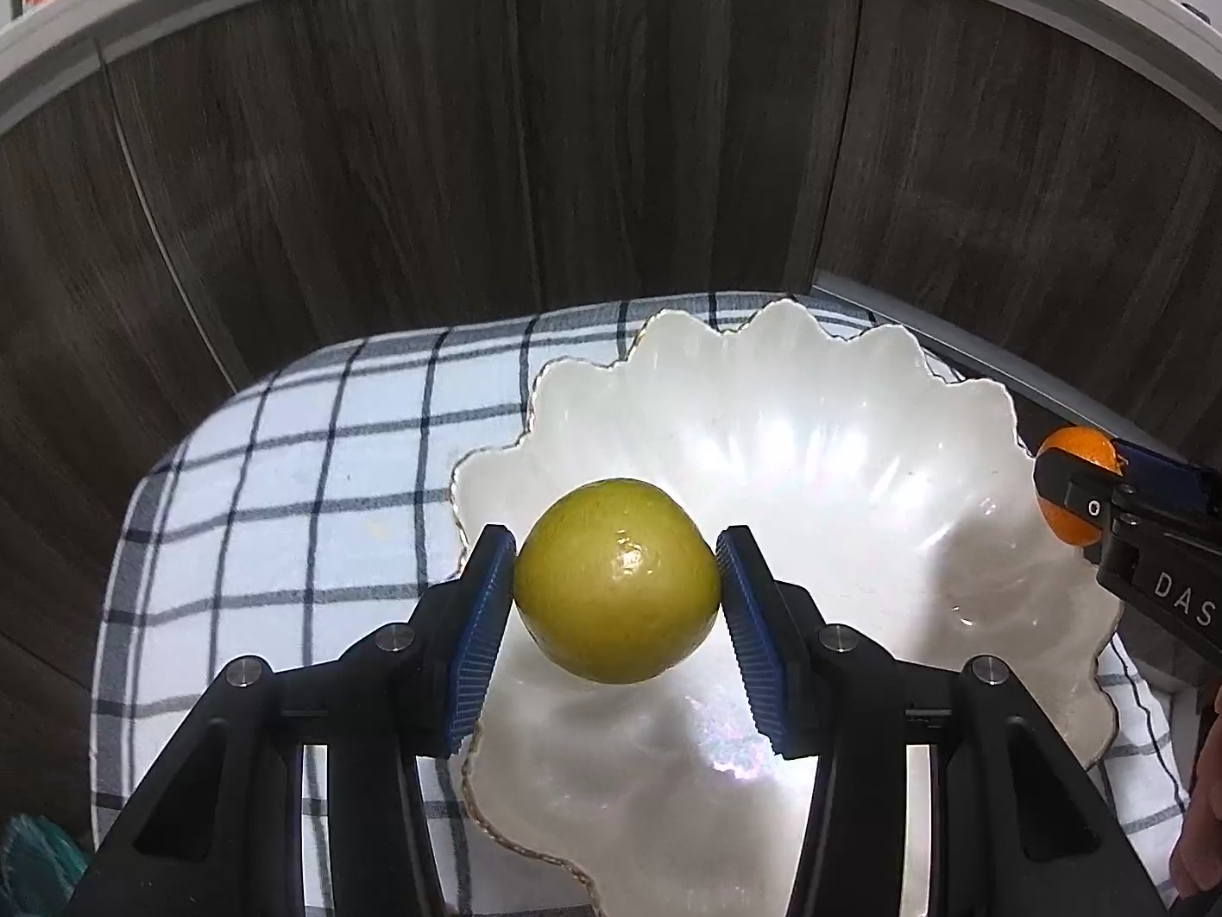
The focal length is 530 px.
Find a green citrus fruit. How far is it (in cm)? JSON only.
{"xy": [619, 589], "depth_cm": 9.5}
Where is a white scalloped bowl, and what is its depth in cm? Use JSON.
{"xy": [882, 487], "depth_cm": 25.0}
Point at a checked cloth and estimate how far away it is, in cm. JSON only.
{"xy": [298, 526], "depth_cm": 24.3}
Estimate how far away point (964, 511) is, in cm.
22.3
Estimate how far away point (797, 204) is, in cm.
46.4
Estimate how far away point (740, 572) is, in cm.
9.3
